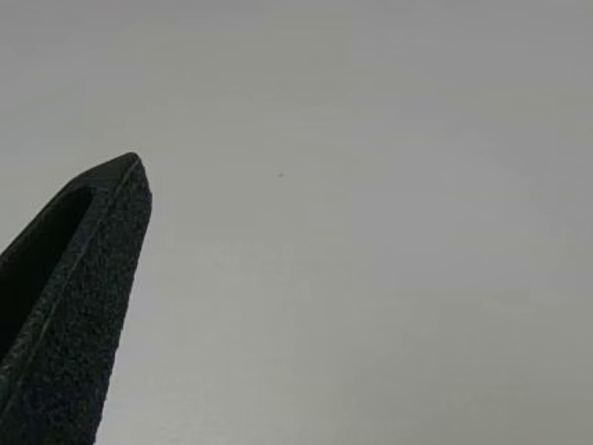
how far past the point at 239,280 is the point at 162,149, depth-wise about 55 mm
Depth-wise, which is further back, the point at 319,266 or the point at 543,4? the point at 543,4
Could you estimate how far the point at 485,186 is from the camera? about 312 mm
Between the point at 97,81 and the point at 541,171, which is further from where the shot was taken? the point at 97,81
Distance, the point at 97,81 to the point at 541,171? about 190 mm
